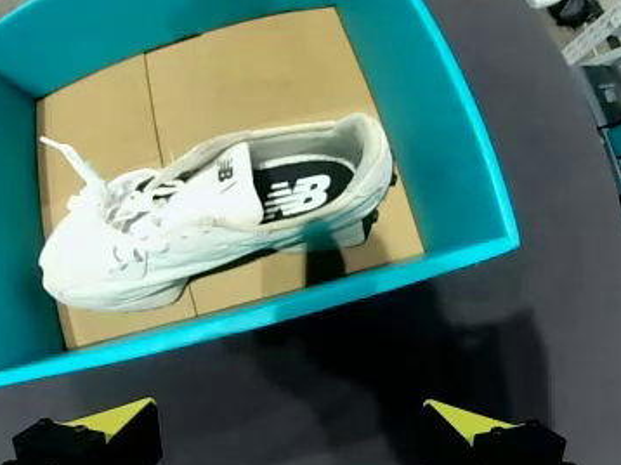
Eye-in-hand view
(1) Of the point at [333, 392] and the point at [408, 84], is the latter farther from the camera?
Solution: Nope.
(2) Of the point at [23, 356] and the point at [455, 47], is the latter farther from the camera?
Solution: Yep.
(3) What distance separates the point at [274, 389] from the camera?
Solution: 29.9 cm.
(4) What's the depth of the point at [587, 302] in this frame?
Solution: 33.2 cm.
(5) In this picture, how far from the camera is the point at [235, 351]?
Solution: 30.1 cm.
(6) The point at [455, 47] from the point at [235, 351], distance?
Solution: 40.3 cm.
